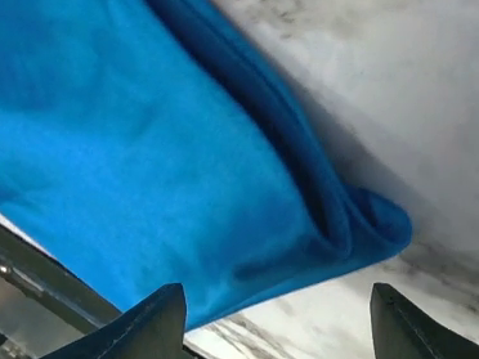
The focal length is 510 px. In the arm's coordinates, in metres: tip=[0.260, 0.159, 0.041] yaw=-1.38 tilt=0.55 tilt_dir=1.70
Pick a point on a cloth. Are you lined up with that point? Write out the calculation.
Cloth: pixel (57, 66)
Spot straight below the gripper: (305, 258)
Offset right in the picture: about -0.096 m
Offset up in the picture: about 0.038 m
Picture right, in the arm's axes = (cos(yaw), sin(yaw)) = (cos(-1.38), sin(-1.38)) = (0.190, -0.982)
Picture up, in the arm's axes = (-sin(yaw), cos(yaw)) = (0.982, 0.190)
Move = offset right * picture right + offset up * picture up = -0.096 * (0.190, -0.982) + 0.038 * (0.982, 0.190) = (0.019, 0.101) m
Target = tip + move = (0.260, 0.159) + (0.019, 0.101) = (0.279, 0.260) m
Length of the move = sqrt(0.019^2 + 0.101^2) = 0.103 m
Lined up (within 0.02 m)? 0.103 >= 0.02, so no
